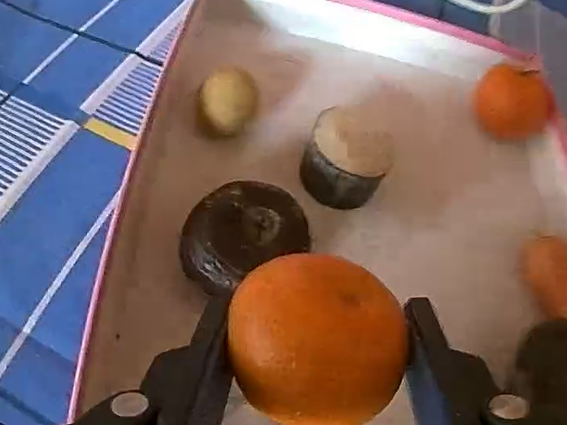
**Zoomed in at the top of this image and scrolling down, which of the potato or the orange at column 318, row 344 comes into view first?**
the potato

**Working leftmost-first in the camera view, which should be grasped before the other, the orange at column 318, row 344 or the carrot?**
the orange

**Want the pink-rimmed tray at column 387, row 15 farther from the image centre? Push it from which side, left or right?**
left

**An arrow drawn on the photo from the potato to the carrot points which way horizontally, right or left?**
right

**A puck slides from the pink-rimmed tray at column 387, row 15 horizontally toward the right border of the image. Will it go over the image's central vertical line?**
no

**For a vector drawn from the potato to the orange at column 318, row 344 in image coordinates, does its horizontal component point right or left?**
right

